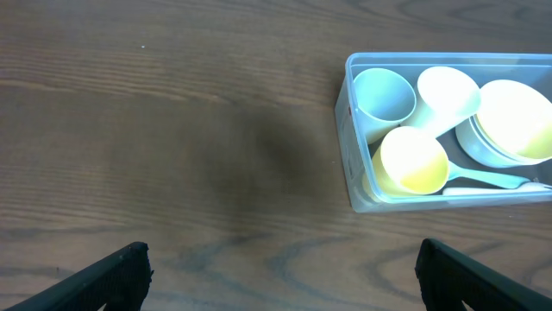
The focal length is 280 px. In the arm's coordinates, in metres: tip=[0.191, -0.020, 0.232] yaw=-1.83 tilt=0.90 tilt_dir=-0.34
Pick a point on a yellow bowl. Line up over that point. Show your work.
Yellow bowl: pixel (514, 113)
Going straight down, the gripper lands at: (253, 277)
Gap right in the image ≈ 0.345 m
Gap up in the image ≈ 0.204 m
Image right, in the arm's axes = (cos(yaw), sin(yaw)) = (cos(-1.83), sin(-1.83)) = (-0.256, -0.967)
Image up, in the arm's axes = (-sin(yaw), cos(yaw)) = (0.967, -0.256)
Move = gap right · image right + gap up · image up = 0.345 · (-0.256, -0.967) + 0.204 · (0.967, -0.256) = (0.109, -0.386) m
Target = tip + move = (0.191, -0.020) + (0.109, -0.386) = (0.300, -0.406) m
Length of the move = √(0.109² + (-0.386)²) = 0.401 m
Lined up to begin with (within 0.02 m)? 0.401 ≥ 0.02, so no
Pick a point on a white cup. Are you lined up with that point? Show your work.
White cup: pixel (447, 90)
Going straight down, the gripper lands at: (253, 277)
Gap right in the image ≈ 0.223 m
Gap up in the image ≈ 0.207 m
Image right, in the arm's axes = (cos(yaw), sin(yaw)) = (cos(-1.83), sin(-1.83)) = (-0.256, -0.967)
Image up, in the arm's axes = (-sin(yaw), cos(yaw)) = (0.967, -0.256)
Move = gap right · image right + gap up · image up = 0.223 · (-0.256, -0.967) + 0.207 · (0.967, -0.256) = (0.143, -0.269) m
Target = tip + move = (0.191, -0.020) + (0.143, -0.269) = (0.334, -0.289) m
Length of the move = √(0.143² + (-0.269)²) = 0.305 m
Lined up (within 0.02 m)? 0.305 ≥ 0.02, so no
